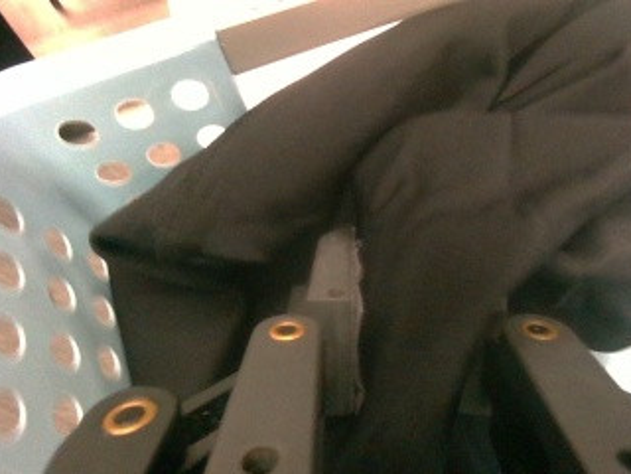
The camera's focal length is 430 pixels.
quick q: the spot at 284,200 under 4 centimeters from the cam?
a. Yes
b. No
b
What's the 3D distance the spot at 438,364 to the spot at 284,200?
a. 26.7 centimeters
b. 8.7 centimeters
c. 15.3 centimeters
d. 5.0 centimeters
d
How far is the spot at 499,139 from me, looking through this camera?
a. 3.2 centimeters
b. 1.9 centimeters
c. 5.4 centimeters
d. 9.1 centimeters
d
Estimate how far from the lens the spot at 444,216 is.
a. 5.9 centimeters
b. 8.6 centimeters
b
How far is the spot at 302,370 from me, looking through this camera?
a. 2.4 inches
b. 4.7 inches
a
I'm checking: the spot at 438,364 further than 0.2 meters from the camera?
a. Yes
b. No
b
